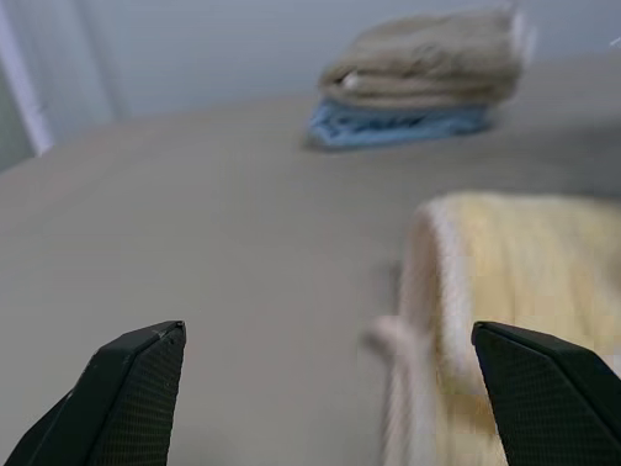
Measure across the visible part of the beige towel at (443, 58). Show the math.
Real span: about 14.1 cm
Opposite edges: (330, 65), (525, 54)
Apparent span = sqrt((525 - 330)^2 + (65 - 54)^2) = 195 px
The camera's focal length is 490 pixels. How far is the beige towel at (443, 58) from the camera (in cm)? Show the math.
Distance from the camera = focal length * real span / apparent span = 490 * 14.1 / 195 = 35.4 cm
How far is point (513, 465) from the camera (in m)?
0.089
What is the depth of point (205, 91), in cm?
83.1
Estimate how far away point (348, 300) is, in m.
0.222
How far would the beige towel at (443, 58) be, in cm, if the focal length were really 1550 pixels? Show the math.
Distance from the camera = focal length * real span / apparent span = 1550 * 14.1 / 195 = 112.1 cm
